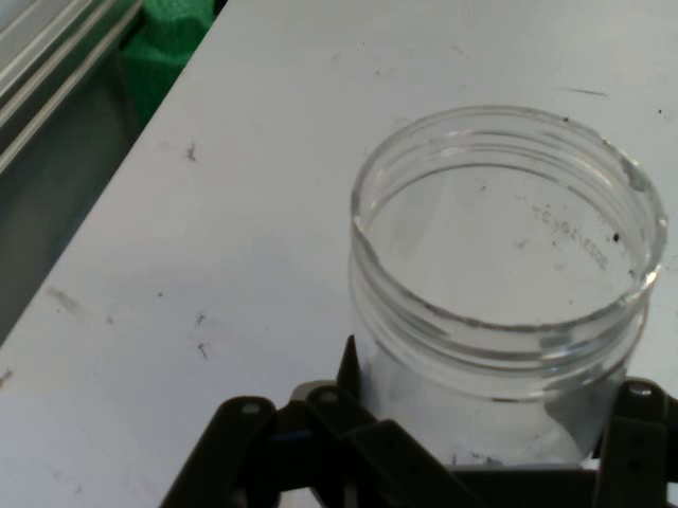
Can you estimate how far the surface at column 290, row 60 is from the surface at column 196, row 248?
A) 94 mm
B) 44 mm
C) 197 mm
C)
For my depth test, please say which of the surface at column 260, row 104 and the surface at column 56, row 222 is the farther object.
A) the surface at column 56, row 222
B) the surface at column 260, row 104
A)
Ranking the surface at column 116, row 123 and the surface at column 290, row 60 by distance from the camera, which comes out farther?
A) the surface at column 116, row 123
B) the surface at column 290, row 60
A)
What's the range from the camera to the surface at column 196, row 248?
A) 128 mm
B) 75 mm
C) 371 mm
D) 218 mm
C)
For this image, determine the depth of the surface at column 303, row 115.
A) 239 mm
B) 453 mm
B)
please estimate depth for the surface at column 225, row 254
A) 368 mm
B) 591 mm
C) 1526 mm
D) 950 mm
A)
